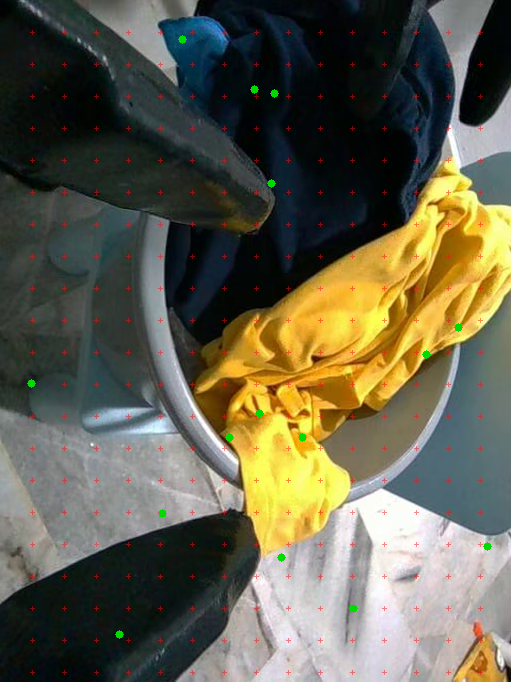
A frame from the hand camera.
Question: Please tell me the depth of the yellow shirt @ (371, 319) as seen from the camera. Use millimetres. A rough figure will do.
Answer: 321mm

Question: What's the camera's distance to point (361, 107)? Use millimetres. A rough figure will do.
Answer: 228mm

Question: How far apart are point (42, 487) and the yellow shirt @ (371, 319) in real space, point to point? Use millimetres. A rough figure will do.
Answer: 663mm

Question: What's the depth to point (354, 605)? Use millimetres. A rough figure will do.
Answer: 1143mm

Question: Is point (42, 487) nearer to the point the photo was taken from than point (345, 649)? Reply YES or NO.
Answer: YES

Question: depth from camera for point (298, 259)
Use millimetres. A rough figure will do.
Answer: 279mm

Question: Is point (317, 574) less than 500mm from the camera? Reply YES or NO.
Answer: NO

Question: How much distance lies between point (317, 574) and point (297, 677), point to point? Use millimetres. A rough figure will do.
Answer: 240mm

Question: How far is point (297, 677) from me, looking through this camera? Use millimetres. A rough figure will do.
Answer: 1037mm

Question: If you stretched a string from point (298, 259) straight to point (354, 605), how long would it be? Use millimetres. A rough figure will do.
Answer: 1177mm

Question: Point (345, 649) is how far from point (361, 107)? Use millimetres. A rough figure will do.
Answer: 1307mm

